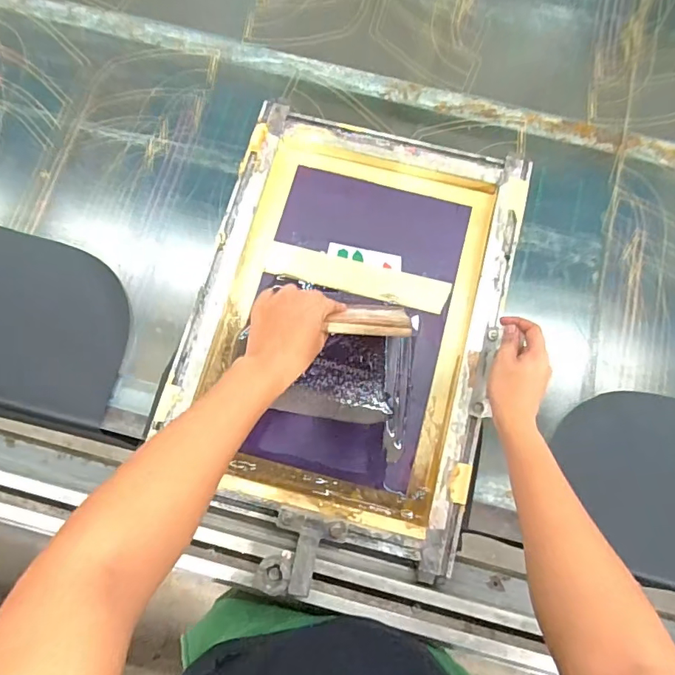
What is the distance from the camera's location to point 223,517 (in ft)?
1.905

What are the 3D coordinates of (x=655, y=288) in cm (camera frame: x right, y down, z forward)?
(44.4, -6.9, 67.5)

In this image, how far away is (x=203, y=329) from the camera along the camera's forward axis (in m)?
0.631

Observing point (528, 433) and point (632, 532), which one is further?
point (632, 532)

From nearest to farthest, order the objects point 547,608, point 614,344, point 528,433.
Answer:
point 547,608 < point 528,433 < point 614,344

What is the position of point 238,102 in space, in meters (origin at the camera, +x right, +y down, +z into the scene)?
(-0.149, -0.352, 0.724)

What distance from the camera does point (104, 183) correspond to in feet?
2.270

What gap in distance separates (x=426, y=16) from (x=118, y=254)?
0.591 metres

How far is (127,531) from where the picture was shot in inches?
12.45

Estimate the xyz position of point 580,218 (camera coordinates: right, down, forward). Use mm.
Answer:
(349, -170, 694)

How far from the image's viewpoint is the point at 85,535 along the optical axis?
0.304 metres

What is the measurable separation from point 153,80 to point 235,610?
29.04 inches

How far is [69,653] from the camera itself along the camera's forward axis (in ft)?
0.783

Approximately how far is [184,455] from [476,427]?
0.373 metres

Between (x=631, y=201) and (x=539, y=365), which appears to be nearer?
(x=539, y=365)

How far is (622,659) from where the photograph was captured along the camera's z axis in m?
0.333

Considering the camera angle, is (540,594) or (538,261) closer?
(540,594)

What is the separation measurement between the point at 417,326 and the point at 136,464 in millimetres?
408

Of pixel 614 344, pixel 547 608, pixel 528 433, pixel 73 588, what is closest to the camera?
pixel 73 588

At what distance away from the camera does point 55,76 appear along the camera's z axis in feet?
2.378

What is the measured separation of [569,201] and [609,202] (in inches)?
2.11

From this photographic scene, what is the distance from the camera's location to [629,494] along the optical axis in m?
0.680

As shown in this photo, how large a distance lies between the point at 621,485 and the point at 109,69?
0.963 metres
